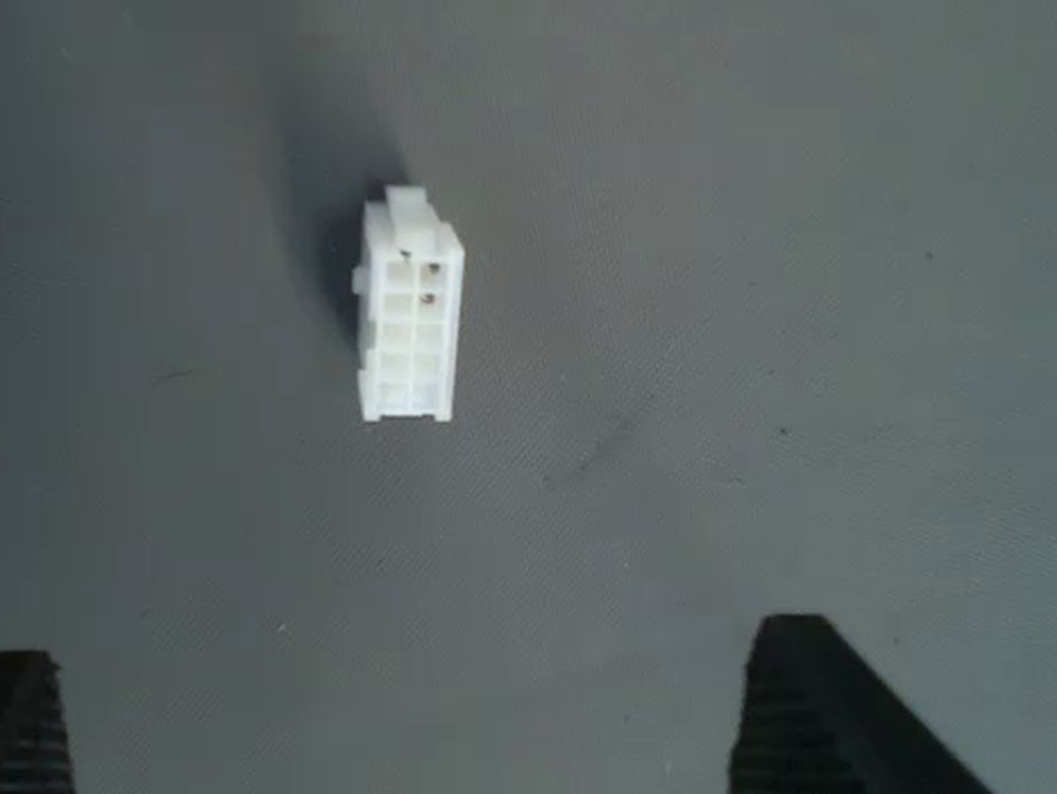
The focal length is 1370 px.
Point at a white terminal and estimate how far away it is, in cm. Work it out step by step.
Location: (411, 311)
Opposite edges: (408, 187), (408, 416)
Size in pixels = 416 - 187 = 229 px
Physical size ~ 3.2 cm
Distance = focal length * physical size / size in pixels = 1370 * 3.2 / 229 = 19.1 cm
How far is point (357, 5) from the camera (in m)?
0.184
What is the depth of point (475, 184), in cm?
19.4
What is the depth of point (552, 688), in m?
0.155
